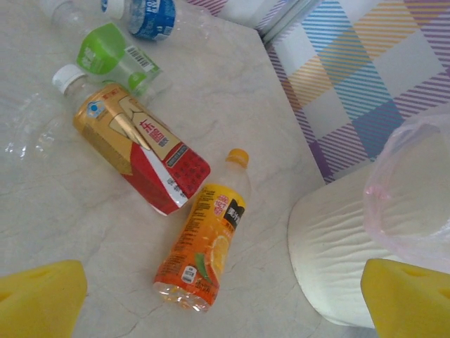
Q1. Along the line the hand is pointing, how far ahead of the fingertips does the cream bin at (x=337, y=246) lie?
1: 208 mm
2: 317 mm
A1. 1

Q2. How far forward along the gripper's pointing direction does the thin pink liner at (x=415, y=197) sit relative to the gripper's fingertips?
1: 109 mm
2: 178 mm
3: 471 mm
4: 289 mm
A2. 2

Q3. Does the end effector need a leftward or rightward shift to align with the thin pink liner at (x=415, y=197)?
1: left
2: right
A3. 2

Q4. My fingers vs the cream bin at (x=337, y=246): how far apart, left to right?
1: 151 mm to the right
2: 151 mm to the left
A4. 1

